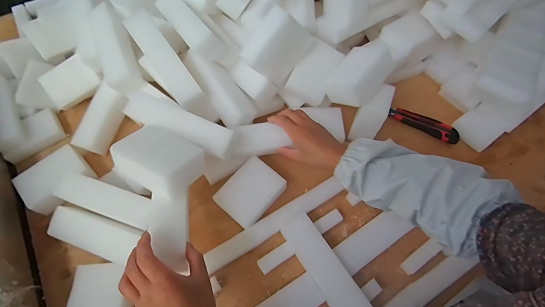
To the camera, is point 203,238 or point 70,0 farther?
point 70,0

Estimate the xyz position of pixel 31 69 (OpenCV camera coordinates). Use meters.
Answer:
(-0.551, -0.192, 0.651)

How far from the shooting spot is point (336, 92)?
56.0cm

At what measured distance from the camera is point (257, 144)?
53.3 centimetres

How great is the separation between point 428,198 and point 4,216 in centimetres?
69.6

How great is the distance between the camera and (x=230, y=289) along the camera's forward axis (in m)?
0.487

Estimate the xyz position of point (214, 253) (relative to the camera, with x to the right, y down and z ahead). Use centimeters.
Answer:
(-10.6, 18.2, 51.7)

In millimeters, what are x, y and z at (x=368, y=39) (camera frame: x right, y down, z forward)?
(256, -305, 758)

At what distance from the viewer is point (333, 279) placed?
0.458 m

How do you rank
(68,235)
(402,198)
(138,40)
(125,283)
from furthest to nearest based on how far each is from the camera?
(138,40), (68,235), (402,198), (125,283)

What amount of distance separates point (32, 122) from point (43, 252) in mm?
296

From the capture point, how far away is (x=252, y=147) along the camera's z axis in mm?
536

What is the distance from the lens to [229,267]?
1.654 feet

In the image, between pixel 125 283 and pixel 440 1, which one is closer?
pixel 125 283

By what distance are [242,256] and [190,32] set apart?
0.421 metres

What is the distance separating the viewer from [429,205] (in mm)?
385

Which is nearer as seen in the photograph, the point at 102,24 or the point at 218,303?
the point at 218,303

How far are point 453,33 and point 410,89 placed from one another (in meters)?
0.233

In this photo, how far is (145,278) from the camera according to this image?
1.038 feet

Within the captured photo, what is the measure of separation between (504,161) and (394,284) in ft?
1.223

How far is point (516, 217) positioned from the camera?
314mm

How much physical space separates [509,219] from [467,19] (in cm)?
37.9

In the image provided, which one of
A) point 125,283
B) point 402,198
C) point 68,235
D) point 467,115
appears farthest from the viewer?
point 467,115
